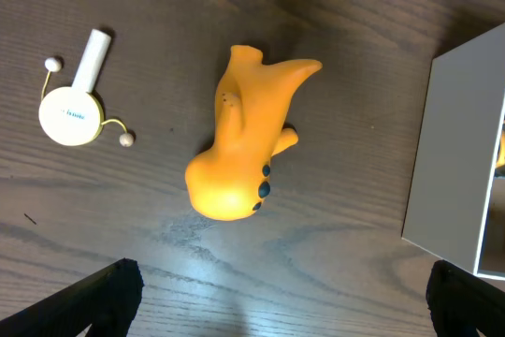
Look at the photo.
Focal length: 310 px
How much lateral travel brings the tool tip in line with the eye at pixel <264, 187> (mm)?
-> left 12 millimetres
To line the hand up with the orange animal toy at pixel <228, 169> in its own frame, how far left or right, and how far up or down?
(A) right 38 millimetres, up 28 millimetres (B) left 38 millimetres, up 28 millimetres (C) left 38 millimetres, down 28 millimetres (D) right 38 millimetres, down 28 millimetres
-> (C)
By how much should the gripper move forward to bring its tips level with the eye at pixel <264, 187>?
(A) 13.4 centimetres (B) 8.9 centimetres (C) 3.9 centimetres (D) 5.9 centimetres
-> (A)
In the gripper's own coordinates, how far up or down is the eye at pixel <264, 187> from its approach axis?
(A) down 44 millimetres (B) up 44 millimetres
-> (A)
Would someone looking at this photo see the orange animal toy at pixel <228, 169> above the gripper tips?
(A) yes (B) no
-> (A)
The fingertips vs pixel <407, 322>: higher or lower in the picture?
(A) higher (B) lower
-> (A)
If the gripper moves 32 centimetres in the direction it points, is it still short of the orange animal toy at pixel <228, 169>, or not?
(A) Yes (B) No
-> (B)
